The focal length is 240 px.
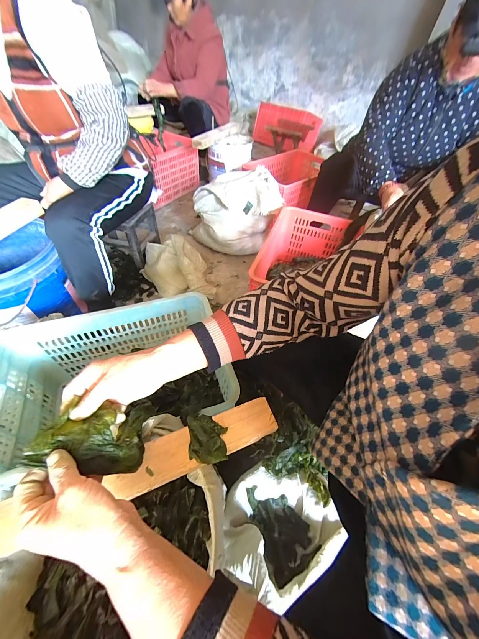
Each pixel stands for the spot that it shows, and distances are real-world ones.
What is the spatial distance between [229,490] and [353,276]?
48.9 centimetres

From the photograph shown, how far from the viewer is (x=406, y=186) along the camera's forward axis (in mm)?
870

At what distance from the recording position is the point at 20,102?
1.928 feet

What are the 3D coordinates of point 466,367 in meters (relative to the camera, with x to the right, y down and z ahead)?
(0.148, 0.031, 0.160)

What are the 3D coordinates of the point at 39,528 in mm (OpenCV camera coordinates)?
(-166, 172, 205)

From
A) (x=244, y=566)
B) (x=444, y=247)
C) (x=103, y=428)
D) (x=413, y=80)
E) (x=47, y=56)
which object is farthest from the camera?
(x=413, y=80)

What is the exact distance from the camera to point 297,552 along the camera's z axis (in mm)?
497

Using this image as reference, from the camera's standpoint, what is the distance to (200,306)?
0.702 metres

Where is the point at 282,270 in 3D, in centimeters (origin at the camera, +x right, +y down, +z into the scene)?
(17.1, -19.9, 96.9)

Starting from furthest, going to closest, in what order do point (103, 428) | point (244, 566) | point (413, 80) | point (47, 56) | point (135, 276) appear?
point (135, 276) → point (413, 80) → point (47, 56) → point (244, 566) → point (103, 428)

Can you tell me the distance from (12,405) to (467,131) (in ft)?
4.846

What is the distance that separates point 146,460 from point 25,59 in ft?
2.901

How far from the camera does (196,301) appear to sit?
68.8 cm

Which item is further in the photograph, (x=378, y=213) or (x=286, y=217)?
(x=286, y=217)

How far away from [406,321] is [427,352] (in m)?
0.029

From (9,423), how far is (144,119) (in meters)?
1.670

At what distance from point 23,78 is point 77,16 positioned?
0.185m

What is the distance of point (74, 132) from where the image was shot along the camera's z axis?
2.099 feet

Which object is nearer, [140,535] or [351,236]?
[140,535]

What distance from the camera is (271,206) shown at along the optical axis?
1.039m

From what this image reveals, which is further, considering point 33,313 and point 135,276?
point 135,276

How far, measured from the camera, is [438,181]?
17.9 cm

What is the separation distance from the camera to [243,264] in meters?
1.130
